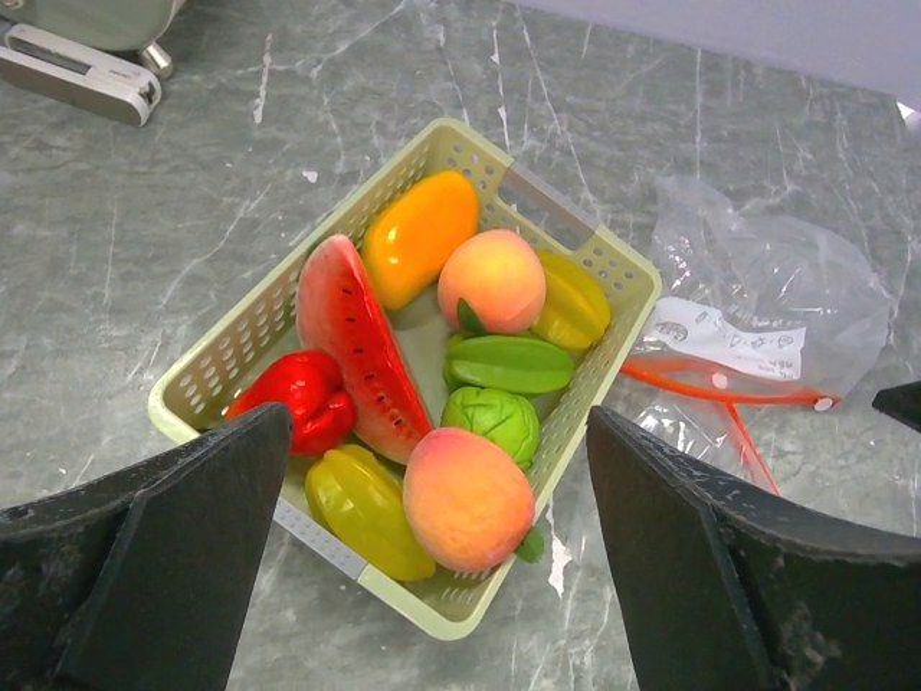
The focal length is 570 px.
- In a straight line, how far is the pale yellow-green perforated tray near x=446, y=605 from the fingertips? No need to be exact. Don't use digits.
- two hundred nine millimetres
